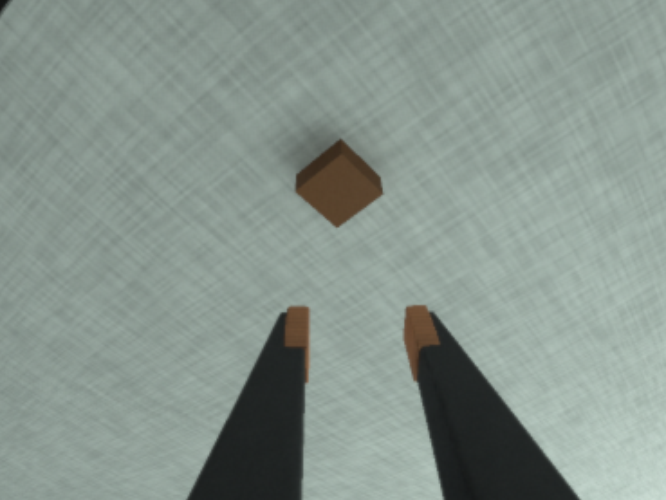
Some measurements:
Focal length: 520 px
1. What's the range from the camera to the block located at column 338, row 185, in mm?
Close to 232 mm.
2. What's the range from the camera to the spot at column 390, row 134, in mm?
Close to 233 mm.
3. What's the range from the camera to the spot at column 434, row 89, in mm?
Close to 219 mm.
